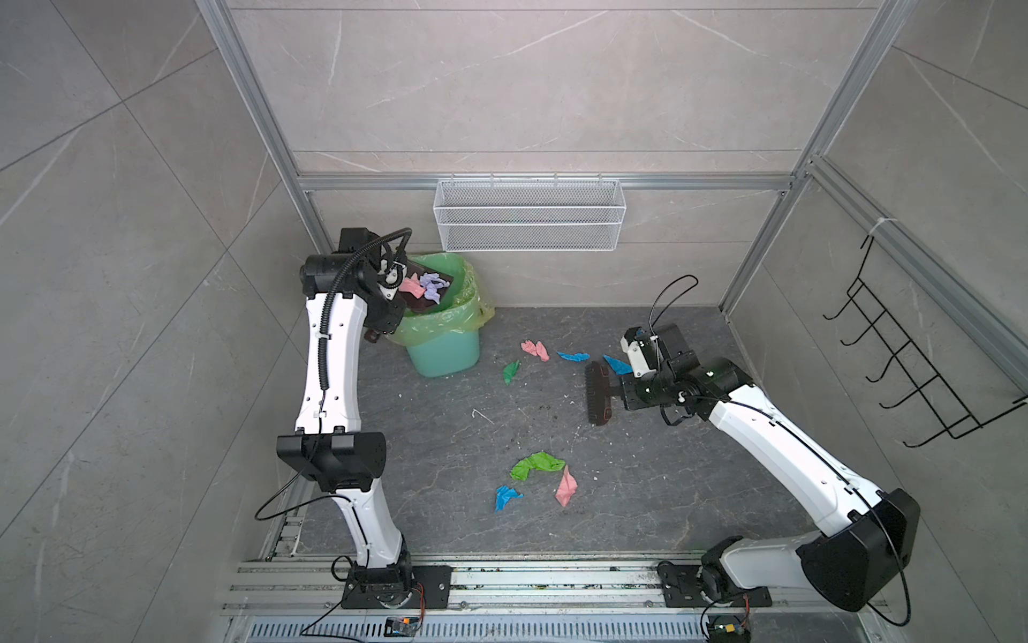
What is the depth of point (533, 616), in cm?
72.3
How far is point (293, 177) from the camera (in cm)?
90.8
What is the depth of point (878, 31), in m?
0.71
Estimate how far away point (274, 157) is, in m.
0.87
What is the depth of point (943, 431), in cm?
60.2
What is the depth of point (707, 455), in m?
0.94
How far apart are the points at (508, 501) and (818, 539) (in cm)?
54.7
